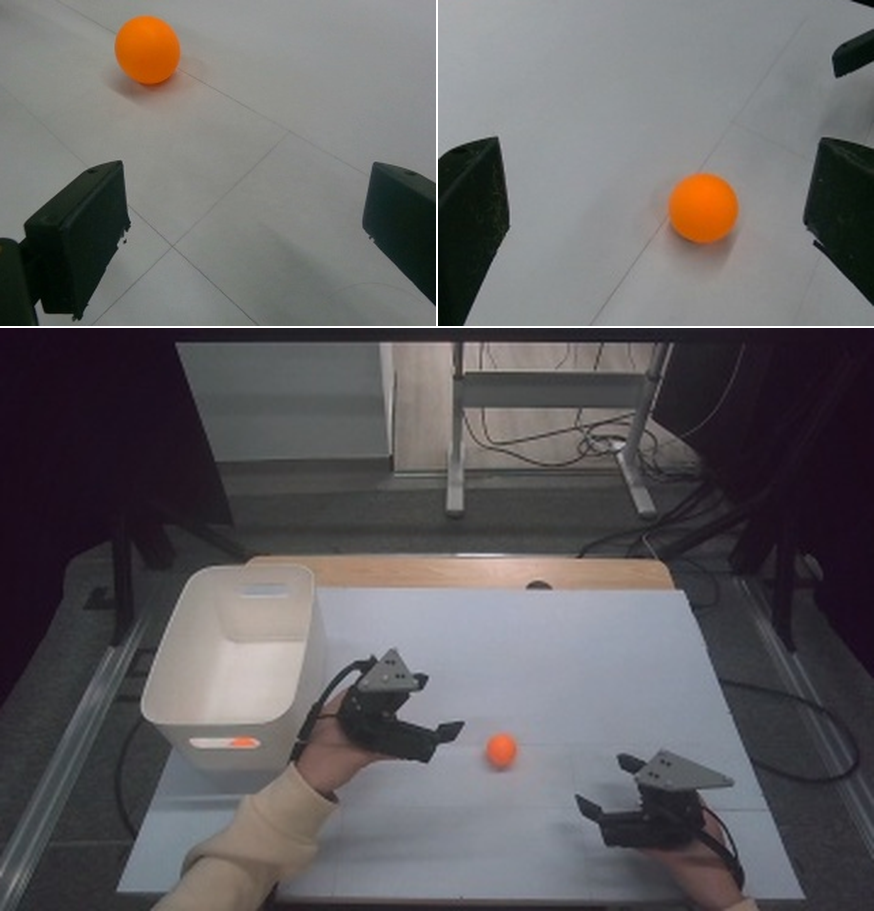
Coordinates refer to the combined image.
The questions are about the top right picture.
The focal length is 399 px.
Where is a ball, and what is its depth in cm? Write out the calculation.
Position in the image: (704, 208)
Edges: (703, 172), (703, 244)
Size in pixels = 244 − 172 = 72 px
Physical size ≈ 4.0 cm
Depth = focal length × physical size / size in pixels = 399 × 4.0 / 72 = 22.2 cm
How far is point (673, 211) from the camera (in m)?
0.225
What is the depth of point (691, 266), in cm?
23.2
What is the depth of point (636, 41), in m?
0.357
